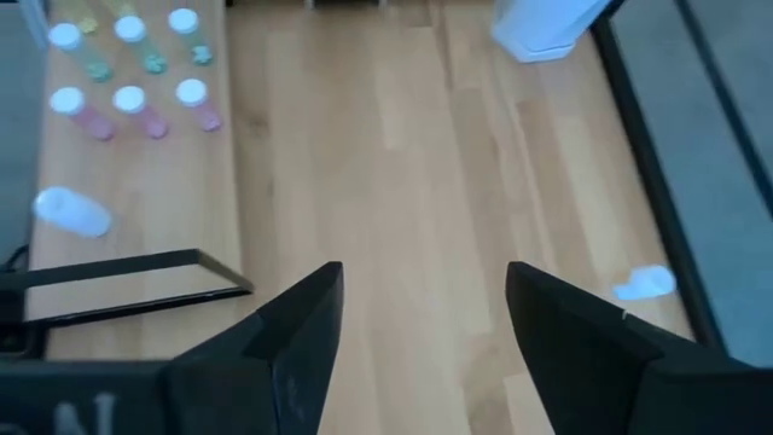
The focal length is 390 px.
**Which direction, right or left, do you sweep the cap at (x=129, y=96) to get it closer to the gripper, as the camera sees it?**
Right

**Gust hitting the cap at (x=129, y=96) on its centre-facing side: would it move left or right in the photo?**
Left

